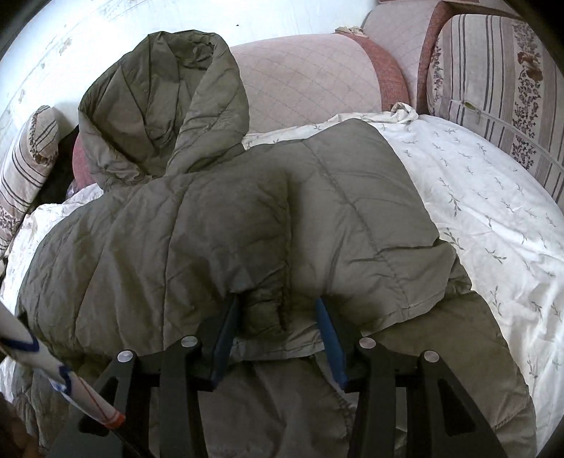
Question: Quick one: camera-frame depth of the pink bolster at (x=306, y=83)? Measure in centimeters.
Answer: 35.7 cm.

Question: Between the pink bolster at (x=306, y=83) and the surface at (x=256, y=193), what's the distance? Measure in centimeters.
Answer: My estimate is 34.4 cm.

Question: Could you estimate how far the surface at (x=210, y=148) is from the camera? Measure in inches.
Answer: 10.7 in from the camera.

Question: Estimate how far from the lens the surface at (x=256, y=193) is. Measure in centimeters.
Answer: I'd say 13.5 cm.

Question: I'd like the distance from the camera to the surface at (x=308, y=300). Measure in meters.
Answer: The depth is 0.115 m.

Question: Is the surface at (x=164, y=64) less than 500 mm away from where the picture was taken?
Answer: Yes

